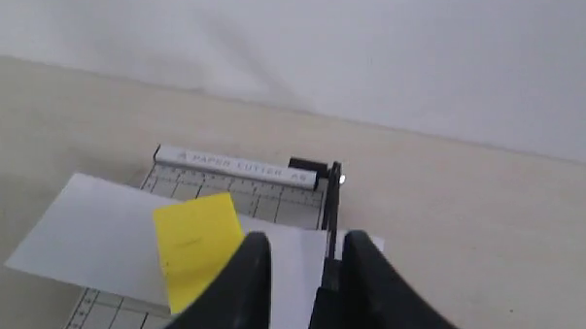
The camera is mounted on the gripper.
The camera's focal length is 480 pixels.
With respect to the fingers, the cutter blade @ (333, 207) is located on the right.
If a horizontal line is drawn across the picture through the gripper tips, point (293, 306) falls below it.
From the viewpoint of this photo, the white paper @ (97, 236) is 41 cm away.
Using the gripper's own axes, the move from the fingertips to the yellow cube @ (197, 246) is 8 cm to the left, 12 cm down and 20 cm forward.
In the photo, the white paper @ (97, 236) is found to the left of the gripper.
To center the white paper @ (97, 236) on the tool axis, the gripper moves 18 cm to the left and 15 cm down.
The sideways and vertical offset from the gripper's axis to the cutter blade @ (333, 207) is 3 cm to the right and 15 cm down.
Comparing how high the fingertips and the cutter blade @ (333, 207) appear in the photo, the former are lower.
